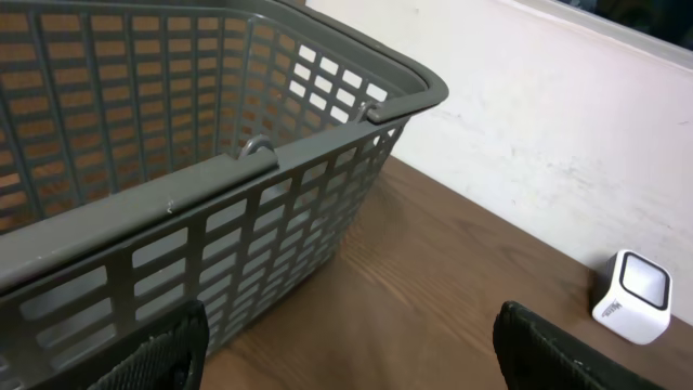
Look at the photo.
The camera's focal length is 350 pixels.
nearer of the spot at [142, 40] and the spot at [412, 356] - the spot at [142, 40]
the spot at [401, 261] rearward offset from the spot at [288, 287] - 6 inches
the spot at [56, 198] distance to camera - 14 inches
the spot at [571, 223] camera range - 26 inches
measured depth of the spot at [3, 145] - 12 inches
dist the spot at [401, 261] to the spot at [3, 145] - 18 inches
